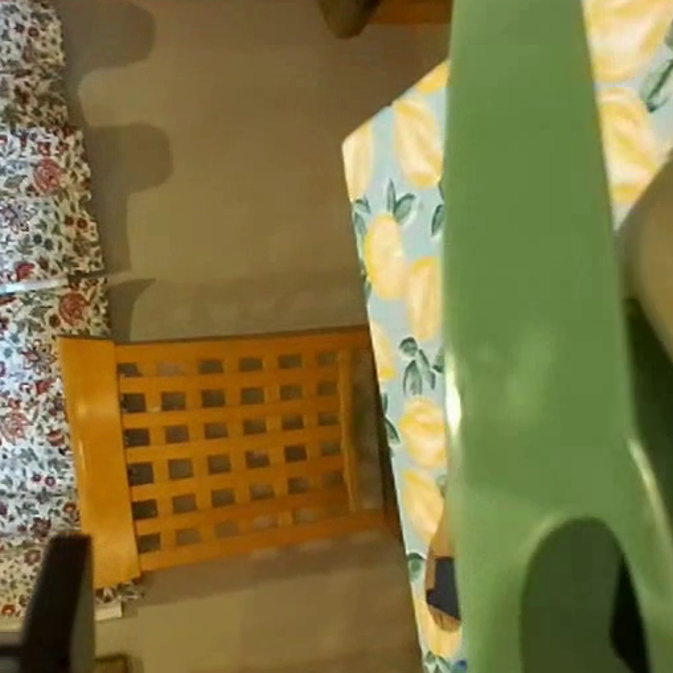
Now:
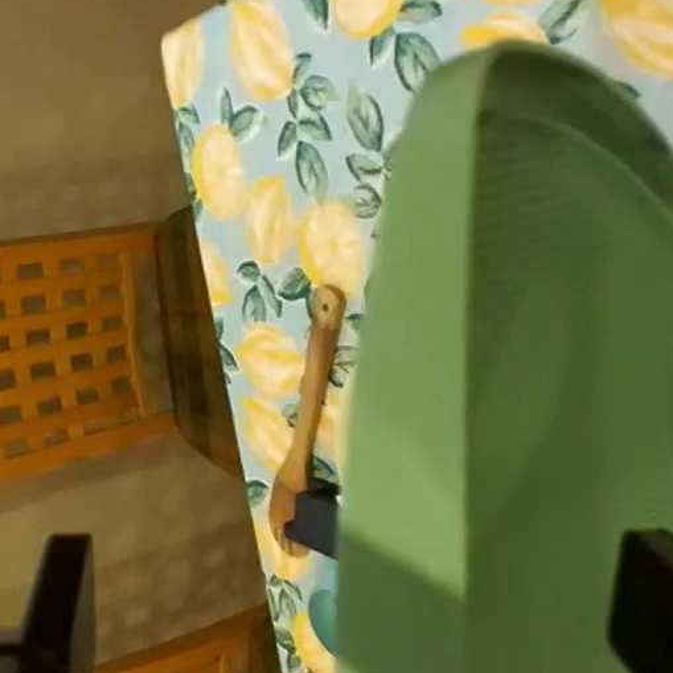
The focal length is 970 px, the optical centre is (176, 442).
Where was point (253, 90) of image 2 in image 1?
[412, 179]
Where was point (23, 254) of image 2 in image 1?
[245, 348]
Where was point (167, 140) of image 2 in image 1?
hidden
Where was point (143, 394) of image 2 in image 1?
[354, 489]
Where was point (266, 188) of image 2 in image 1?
[421, 267]
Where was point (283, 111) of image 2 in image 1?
[435, 196]
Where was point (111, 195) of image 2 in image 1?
[343, 301]
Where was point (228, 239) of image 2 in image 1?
[391, 318]
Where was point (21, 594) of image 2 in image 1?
out of view
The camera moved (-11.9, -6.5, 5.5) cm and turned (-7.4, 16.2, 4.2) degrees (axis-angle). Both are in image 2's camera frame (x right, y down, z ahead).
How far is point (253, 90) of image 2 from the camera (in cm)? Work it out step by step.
Same point in image 1: (412, 179)
Lens distortion: small
With the camera's turn undone = (412, 179) rotated by (7.4, -16.2, -4.2) degrees = (112, 40)
Disparity in x = 112 − 253 = -141 px
Pixels from centre = 112 − 176 = -64 px
Depth = (focal length × move right − pixels from centre × move ahead) / disparity = (970 × (-11.9) − (-64) × 5.5) / (-141) = (-11543 − (-352)) / (-141) = -11191 / (-141) = 79.4 cm
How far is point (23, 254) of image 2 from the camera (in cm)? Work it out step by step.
Same point in image 1: (245, 348)
Lens distortion: small
With the camera's turn undone = (245, 348) rotated by (7.4, -16.2, -4.2) degrees = (-46, 220)
Disparity in x = -46 − 23 = -69 px
Pixels from centre = -46 − 176 = -222 px
Depth = (focal length × move right − pixels from centre × move ahead) / disparity = (970 × (-11.9) − (-222) × 5.5) / (-69) = (-11543 − (-1221)) / (-69) = -10322 / (-69) = 149.6 cm
